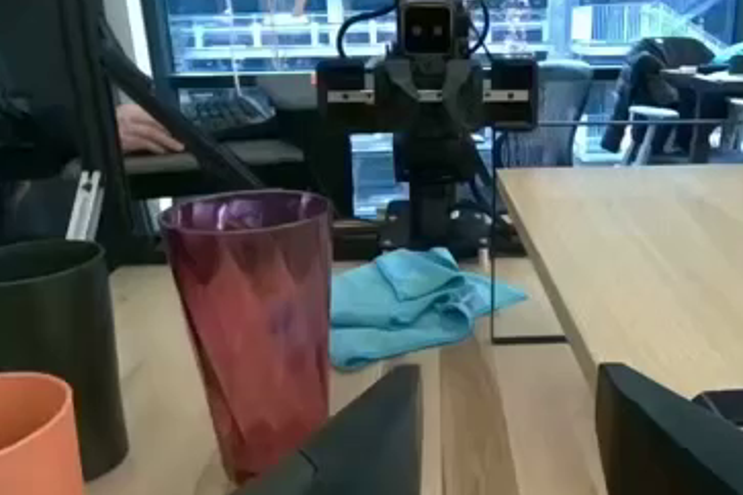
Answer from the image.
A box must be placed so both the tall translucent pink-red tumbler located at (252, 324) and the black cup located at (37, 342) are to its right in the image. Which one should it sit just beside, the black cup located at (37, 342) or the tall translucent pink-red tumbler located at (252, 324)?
The black cup.
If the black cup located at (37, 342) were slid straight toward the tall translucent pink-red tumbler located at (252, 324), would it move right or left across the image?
Right.
